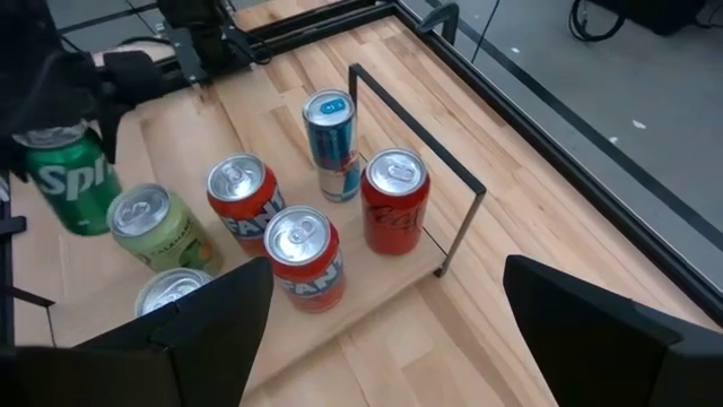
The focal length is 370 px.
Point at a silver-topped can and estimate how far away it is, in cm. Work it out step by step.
Pixel: (176, 282)
Edges: (136, 301), (201, 271)
Span in the image = sqrt((201 - 136)**2 + (301 - 271)**2) = 72 px
Real span ~ 5.3 cm
Distance = focal length * real span / span in the image = 370 * 5.3 / 72 = 27.2 cm
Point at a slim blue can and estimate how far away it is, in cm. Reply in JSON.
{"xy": [330, 118], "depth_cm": 35.7}
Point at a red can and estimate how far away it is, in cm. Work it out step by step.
Pixel: (395, 176)
Edges: (363, 201), (426, 201)
Span in the image = 426 - 363 = 63 px
Real span ~ 5.9 cm
Distance = focal length * real span / span in the image = 370 * 5.9 / 63 = 34.7 cm
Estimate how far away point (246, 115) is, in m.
0.61
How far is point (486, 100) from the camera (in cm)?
61.2
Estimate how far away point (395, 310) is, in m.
0.43
